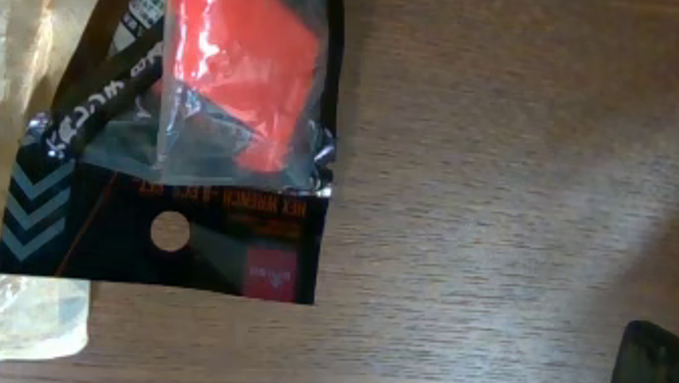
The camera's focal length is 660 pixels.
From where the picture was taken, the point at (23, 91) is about 14.3 centimeters away.
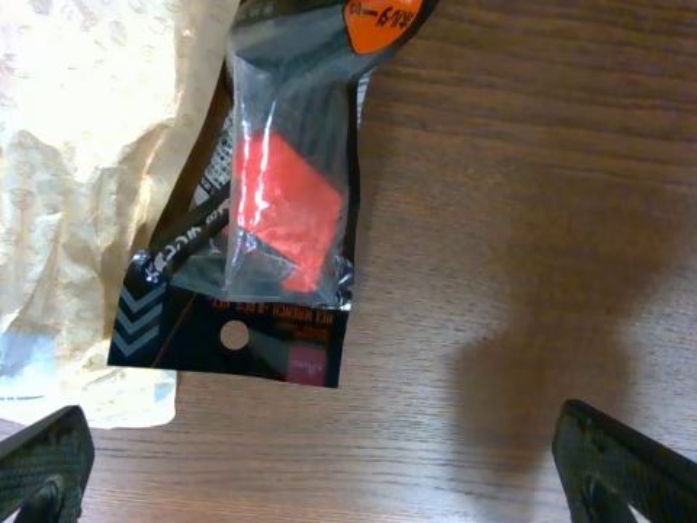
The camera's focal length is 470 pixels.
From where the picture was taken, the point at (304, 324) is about 16.8 centimeters away.
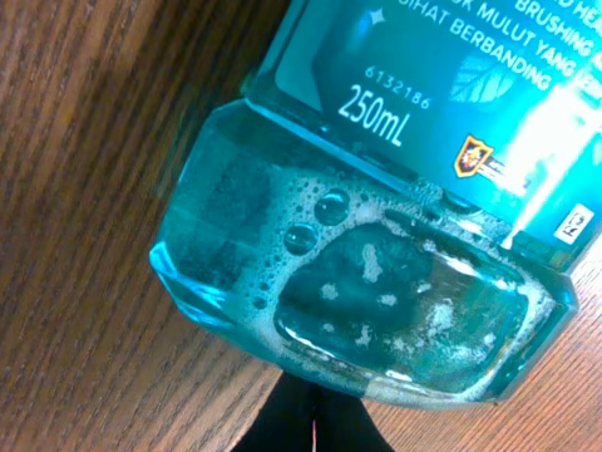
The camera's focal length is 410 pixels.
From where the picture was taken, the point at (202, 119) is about 8.6 centimeters away.
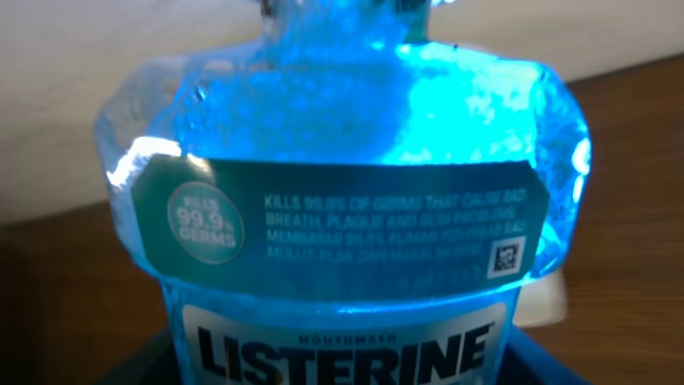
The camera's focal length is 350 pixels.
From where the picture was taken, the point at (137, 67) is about 22.2 centimeters away.
